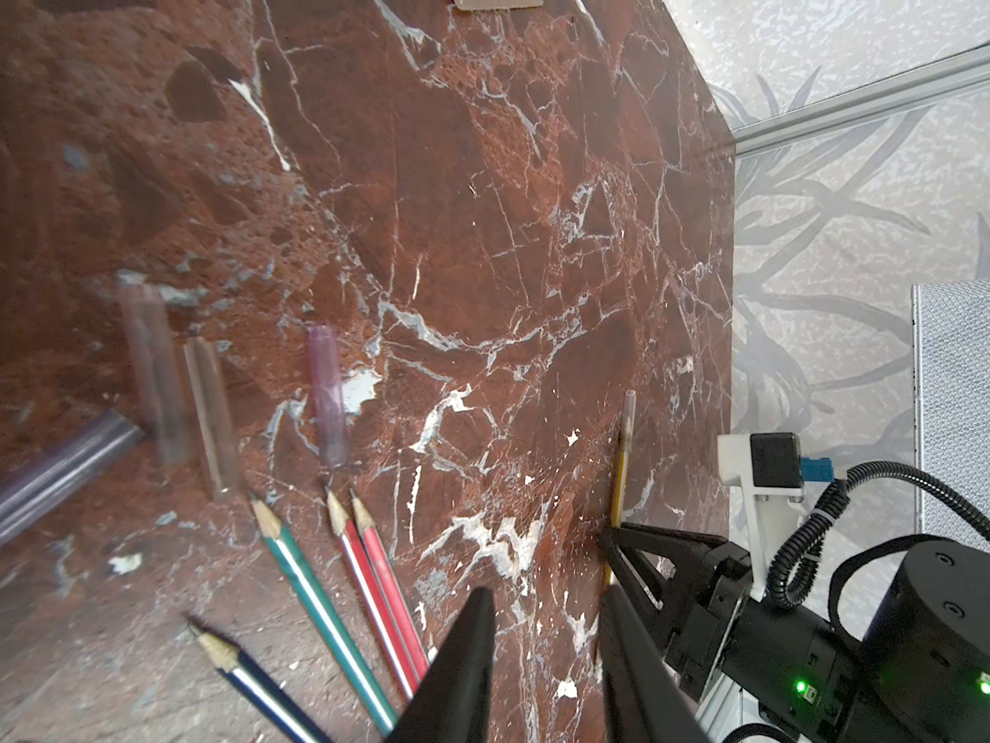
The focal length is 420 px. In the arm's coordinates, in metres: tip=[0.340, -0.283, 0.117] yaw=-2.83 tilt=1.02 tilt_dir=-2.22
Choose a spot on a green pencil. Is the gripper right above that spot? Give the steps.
Green pencil: pixel (278, 540)
Where the gripper would land: (331, 523)
Offset right in the picture: about -0.017 m
Offset up in the picture: about -0.001 m
Picture right, in the arm's axes = (cos(yaw), sin(yaw)) = (cos(-2.83), sin(-2.83)) = (-0.952, -0.307)
Picture up, in the arm's axes = (-sin(yaw), cos(yaw)) = (0.307, -0.952)
Move = offset right * picture right + offset up * picture up = -0.017 * (-0.952, -0.307) + (-0.001) * (0.307, -0.952) = (0.016, 0.006) m
Target = tip + move = (0.340, -0.283) + (0.016, 0.006) = (0.356, -0.277) m
Length of the move = sqrt(0.016^2 + 0.006^2) = 0.017 m
Lined up (within 0.02 m)? 0.017 < 0.02, so yes
